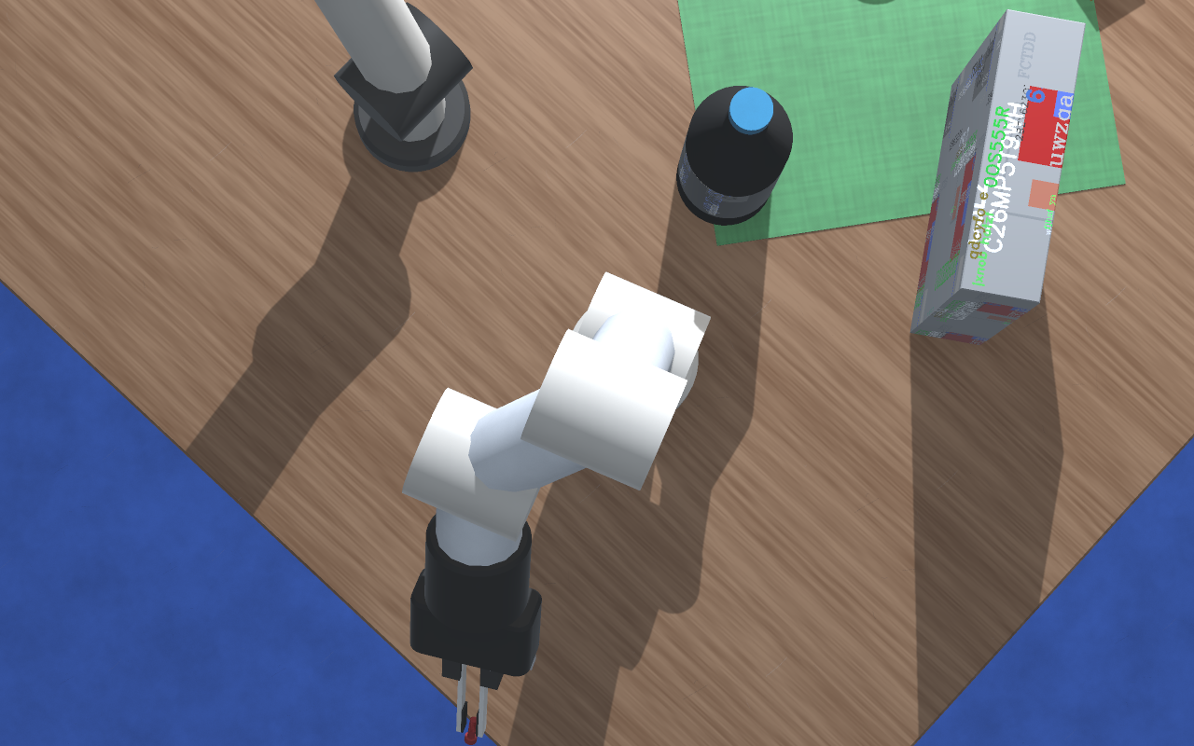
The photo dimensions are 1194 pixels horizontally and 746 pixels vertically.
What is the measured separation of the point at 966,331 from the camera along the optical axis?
2318 mm

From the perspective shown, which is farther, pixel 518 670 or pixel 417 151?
pixel 417 151

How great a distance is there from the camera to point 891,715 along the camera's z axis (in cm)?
236.0

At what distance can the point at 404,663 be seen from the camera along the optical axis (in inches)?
125.37

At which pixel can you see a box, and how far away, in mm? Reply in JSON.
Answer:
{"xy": [998, 179], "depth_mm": 2110}

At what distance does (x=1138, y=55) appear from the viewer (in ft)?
7.914

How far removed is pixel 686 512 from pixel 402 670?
2.887 feet

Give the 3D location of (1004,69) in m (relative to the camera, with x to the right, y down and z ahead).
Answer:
(0.282, -0.210, 2.117)

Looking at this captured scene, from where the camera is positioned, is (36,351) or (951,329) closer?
(951,329)

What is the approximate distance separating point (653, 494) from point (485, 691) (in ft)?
0.770

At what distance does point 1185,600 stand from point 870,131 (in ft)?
3.273

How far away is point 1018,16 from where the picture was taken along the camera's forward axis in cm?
212.1

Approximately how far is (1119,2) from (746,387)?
1.400ft

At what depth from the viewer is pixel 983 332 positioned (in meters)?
2.306

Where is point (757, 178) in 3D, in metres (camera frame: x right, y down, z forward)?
(0.116, -0.140, 2.197)

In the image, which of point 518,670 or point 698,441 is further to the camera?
point 698,441

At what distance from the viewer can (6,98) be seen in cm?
239.1

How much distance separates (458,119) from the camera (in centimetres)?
236.1
